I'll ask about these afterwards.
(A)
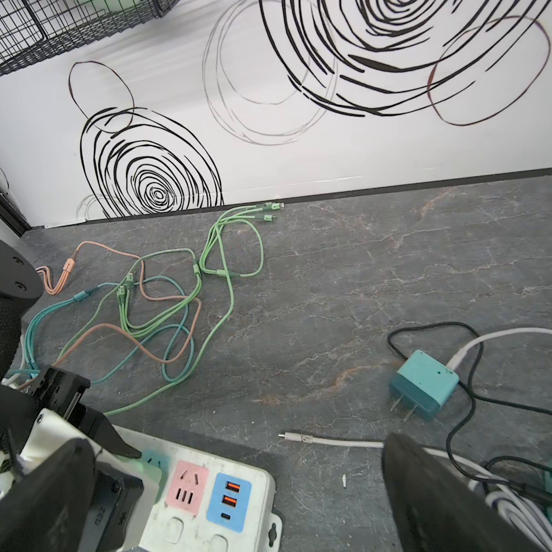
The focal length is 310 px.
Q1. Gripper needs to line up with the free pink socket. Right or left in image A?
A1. Left.

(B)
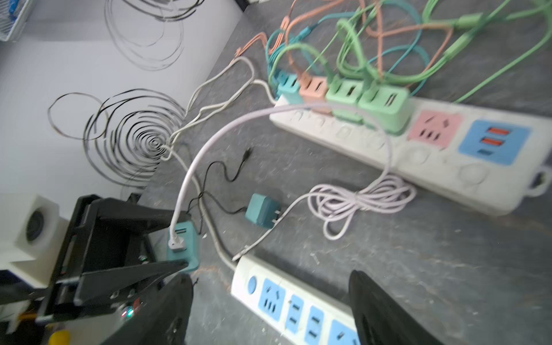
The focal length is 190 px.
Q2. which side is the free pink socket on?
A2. Right.

